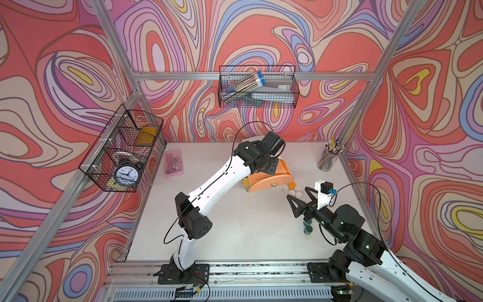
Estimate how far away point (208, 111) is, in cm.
109.4
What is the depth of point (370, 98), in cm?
97.4
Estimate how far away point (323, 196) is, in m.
0.581
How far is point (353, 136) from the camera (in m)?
1.120
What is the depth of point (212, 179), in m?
0.497
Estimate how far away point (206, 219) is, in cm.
48.4
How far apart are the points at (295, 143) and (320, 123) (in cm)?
19.8
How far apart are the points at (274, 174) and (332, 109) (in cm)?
67.8
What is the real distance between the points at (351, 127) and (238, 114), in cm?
70.3
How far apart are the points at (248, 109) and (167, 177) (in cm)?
61.3
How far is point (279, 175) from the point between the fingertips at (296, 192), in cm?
10.1
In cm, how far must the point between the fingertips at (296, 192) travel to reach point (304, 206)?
10.6
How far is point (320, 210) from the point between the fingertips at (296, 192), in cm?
11.2
